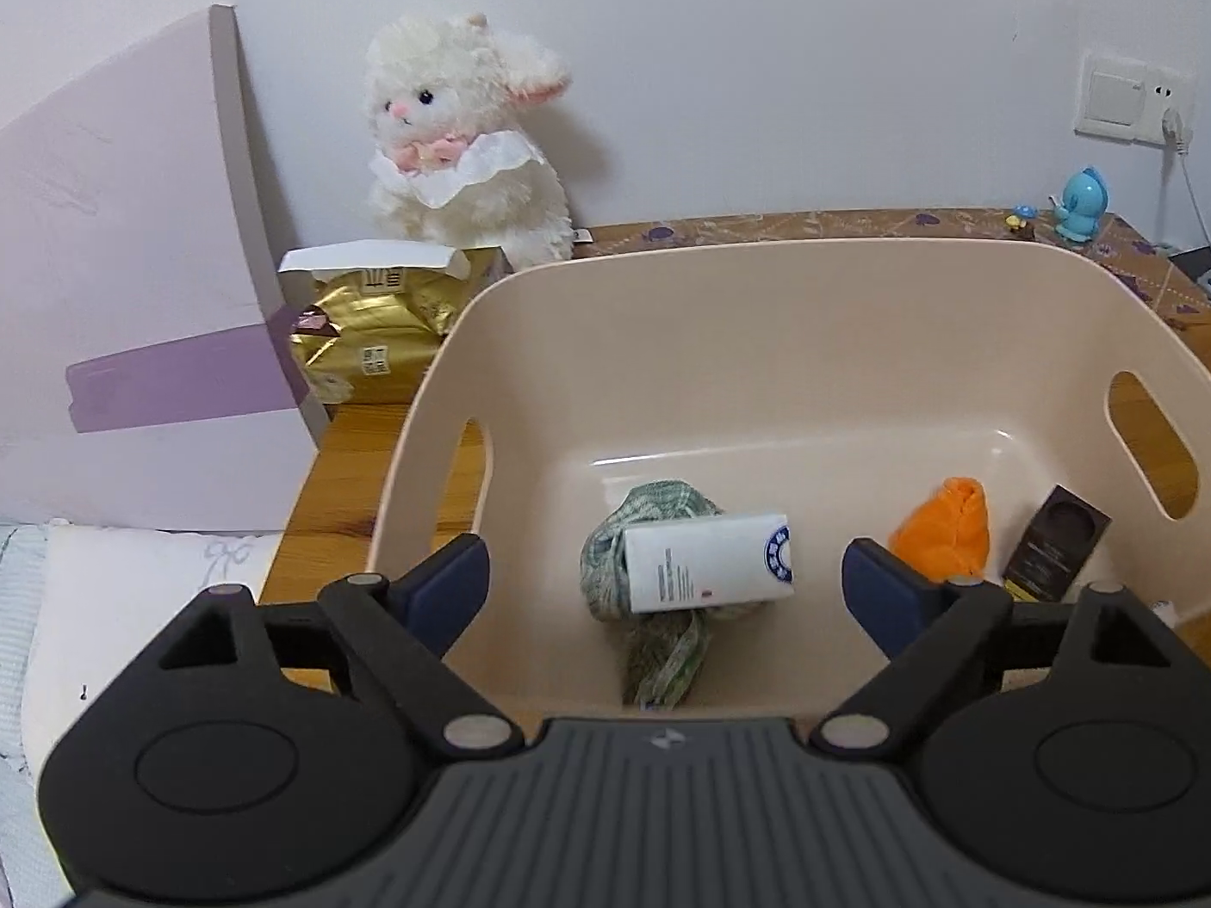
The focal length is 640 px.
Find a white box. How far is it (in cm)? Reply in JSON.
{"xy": [707, 562], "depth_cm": 21.4}
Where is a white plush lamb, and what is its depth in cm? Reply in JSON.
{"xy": [459, 149], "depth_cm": 39.6}
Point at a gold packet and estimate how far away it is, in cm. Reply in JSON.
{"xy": [373, 330], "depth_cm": 36.8}
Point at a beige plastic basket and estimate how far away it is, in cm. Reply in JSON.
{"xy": [839, 312], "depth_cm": 28.7}
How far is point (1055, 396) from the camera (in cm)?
28.5
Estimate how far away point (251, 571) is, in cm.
56.2
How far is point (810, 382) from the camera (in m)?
0.310
